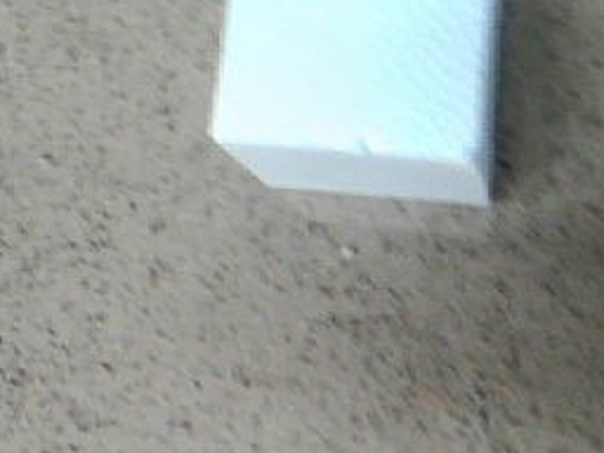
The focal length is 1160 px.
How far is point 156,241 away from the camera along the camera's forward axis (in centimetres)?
31.9

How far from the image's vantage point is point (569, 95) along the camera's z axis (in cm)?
30.5

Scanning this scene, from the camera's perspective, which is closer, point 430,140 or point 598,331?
point 430,140

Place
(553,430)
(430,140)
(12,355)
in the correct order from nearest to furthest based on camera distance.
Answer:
(430,140) < (553,430) < (12,355)

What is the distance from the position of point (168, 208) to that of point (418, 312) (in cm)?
7.4

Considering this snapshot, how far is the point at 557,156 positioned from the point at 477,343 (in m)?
0.053

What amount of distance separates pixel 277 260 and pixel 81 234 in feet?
0.183

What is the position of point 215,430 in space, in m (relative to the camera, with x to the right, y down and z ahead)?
(-0.022, 0.052, 0.308)

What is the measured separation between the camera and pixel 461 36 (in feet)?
0.819

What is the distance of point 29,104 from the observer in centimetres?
33.2

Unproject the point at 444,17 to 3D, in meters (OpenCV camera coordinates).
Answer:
(0.031, -0.046, 0.251)

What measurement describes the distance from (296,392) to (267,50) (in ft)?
0.311

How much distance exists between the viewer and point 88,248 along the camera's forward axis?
12.68 inches

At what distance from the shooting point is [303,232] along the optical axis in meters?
0.312

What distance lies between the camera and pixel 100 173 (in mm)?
325

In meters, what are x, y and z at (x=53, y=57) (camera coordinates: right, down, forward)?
(-0.072, -0.049, 0.333)

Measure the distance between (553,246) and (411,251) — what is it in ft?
0.119

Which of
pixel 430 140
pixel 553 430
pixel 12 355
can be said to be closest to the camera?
pixel 430 140

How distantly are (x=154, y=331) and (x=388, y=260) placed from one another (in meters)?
0.065

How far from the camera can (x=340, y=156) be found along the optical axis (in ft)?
0.847

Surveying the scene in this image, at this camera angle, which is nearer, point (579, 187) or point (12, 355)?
point (579, 187)

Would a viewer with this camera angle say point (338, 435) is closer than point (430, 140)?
No

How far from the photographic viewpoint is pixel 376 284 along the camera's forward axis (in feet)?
1.005
